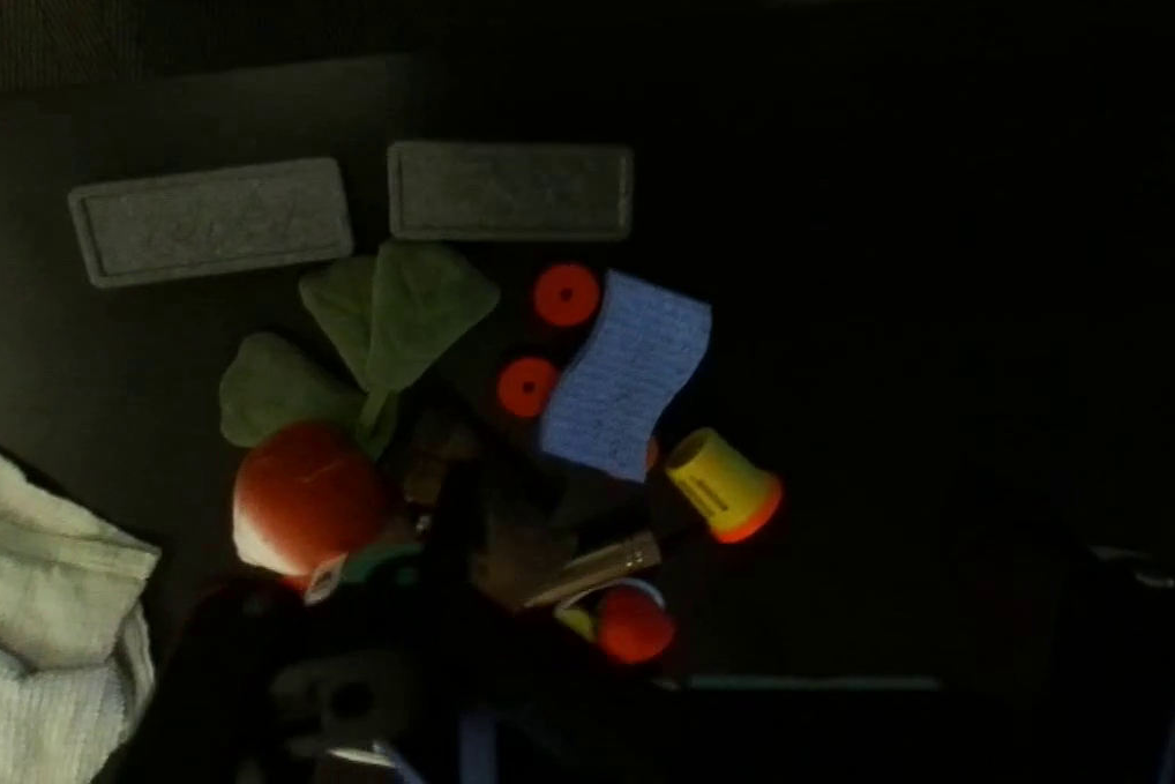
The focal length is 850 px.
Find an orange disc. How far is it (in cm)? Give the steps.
Pixel: (569, 291)
Edge pixels: (533, 295), (599, 295)
Span in pixels = 599 - 533 = 66 px
Actual span ~ 3.5 cm
Depth = focal length * actual span / span in pixels = 850 * 3.5 / 66 = 45.1 cm
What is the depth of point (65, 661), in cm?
46.4
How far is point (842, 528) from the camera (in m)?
0.521
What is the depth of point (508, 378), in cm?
45.9
